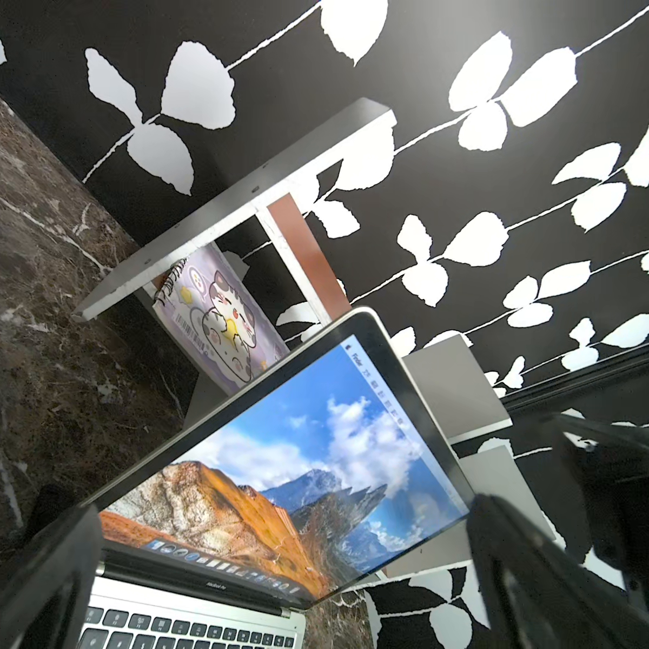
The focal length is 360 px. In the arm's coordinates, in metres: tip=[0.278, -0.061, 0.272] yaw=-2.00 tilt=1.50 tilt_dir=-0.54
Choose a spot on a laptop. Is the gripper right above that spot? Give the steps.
Laptop: at (313, 478)
Spot straight below the gripper: left of the image
Gap right in the image ≈ 0.147 m
Gap up in the image ≈ 0.112 m
Image right, in the arm's axes = (cos(yaw), sin(yaw)) = (cos(-2.00), sin(-2.00)) = (-0.416, -0.909)
Image up, in the arm's axes = (-sin(yaw), cos(yaw)) = (0.909, -0.416)
Move = gap right * image right + gap up * image up = 0.147 * (-0.416, -0.909) + 0.112 * (0.909, -0.416) = (0.041, -0.180) m
New position = tip + move = (0.278, -0.061) + (0.041, -0.180) = (0.319, -0.241) m
Length of the move = sqrt(0.041^2 + (-0.180)^2) = 0.185 m
Lined up (within 0.02 m)? 0.185 >= 0.02, so no
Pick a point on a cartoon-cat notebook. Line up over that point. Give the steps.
Cartoon-cat notebook: at (205, 307)
Spot straight below the gripper: left of the image
Gap right in the image ≈ 0.061 m
Gap up in the image ≈ 0.281 m
Image right, in the arm's axes = (cos(yaw), sin(yaw)) = (cos(-2.00), sin(-2.00)) = (-0.416, -0.909)
Image up, in the arm's axes = (-sin(yaw), cos(yaw)) = (0.909, -0.416)
Move = gap right * image right + gap up * image up = 0.061 * (-0.416, -0.909) + 0.281 * (0.909, -0.416) = (0.230, -0.172) m
New position = tip + move = (0.278, -0.061) + (0.230, -0.172) = (0.508, -0.233) m
Length of the move = sqrt(0.230^2 + (-0.172)^2) = 0.287 m
Already lined up (within 0.02 m)? 0.287 >= 0.02, so no
